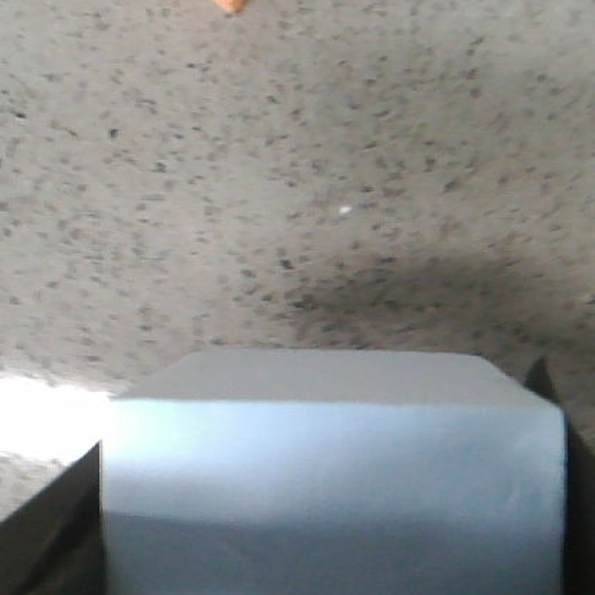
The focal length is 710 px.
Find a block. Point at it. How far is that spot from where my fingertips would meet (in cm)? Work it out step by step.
Where the fingertips would meet: pixel (332, 466), depth ≈ 11.7 cm
Block: pixel (291, 490), depth ≈ 9.2 cm
Ahead = object depth - fingertip depth = 9.2 - 11.7 = -2.5 cm
Right of the fingertips ≈ -0.6 cm
Down from the fingertips ≈ -0.4 cm
Distance = sqrt(ahead^2 + right^2 + down^2) = sqrt((-2.5)^2 + (-0.6)^2 + (-0.4)^2) = 2.6 cm
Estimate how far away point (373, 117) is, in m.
0.20
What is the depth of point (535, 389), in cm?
20.0
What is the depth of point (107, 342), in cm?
19.9
